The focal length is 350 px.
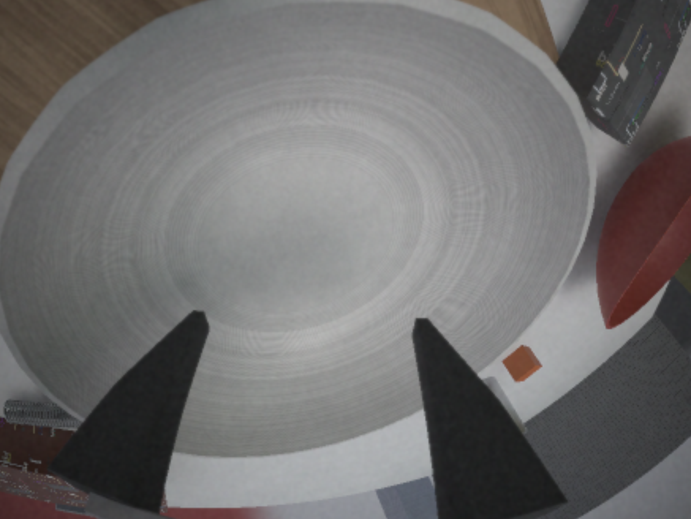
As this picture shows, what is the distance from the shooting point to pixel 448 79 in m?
0.068

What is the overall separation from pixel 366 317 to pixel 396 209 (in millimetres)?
57

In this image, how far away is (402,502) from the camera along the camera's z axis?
1698mm

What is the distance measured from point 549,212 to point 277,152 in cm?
8.8

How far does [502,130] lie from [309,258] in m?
0.081

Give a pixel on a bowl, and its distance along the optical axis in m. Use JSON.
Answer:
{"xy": [291, 208], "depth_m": 0.112}

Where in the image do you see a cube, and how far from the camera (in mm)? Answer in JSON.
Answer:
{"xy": [522, 363], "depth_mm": 311}

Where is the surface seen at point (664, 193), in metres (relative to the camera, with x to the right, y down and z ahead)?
(0.177, -0.031, 0.133)

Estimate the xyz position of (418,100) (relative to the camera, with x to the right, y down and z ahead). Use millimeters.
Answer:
(19, -40, 81)

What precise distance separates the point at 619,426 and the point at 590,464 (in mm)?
147

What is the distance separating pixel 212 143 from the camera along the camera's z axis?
0.272ft

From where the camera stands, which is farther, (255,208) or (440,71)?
(255,208)

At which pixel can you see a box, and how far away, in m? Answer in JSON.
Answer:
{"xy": [628, 34], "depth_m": 0.077}

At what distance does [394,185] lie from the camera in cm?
11.8

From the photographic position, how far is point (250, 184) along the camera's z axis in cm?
10.1

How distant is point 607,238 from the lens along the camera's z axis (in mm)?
184

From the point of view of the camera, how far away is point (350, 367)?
163 mm

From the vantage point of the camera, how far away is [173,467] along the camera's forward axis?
0.936ft

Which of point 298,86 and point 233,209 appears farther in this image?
point 233,209
